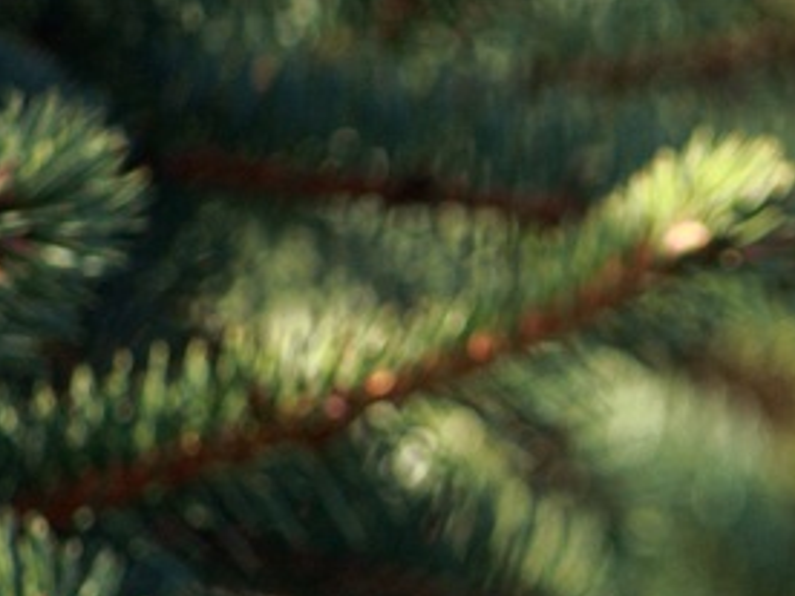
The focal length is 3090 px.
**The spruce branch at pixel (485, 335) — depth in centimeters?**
Around 66.8 cm

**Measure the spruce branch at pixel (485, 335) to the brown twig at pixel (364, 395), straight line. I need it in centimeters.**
Around 2.9 cm

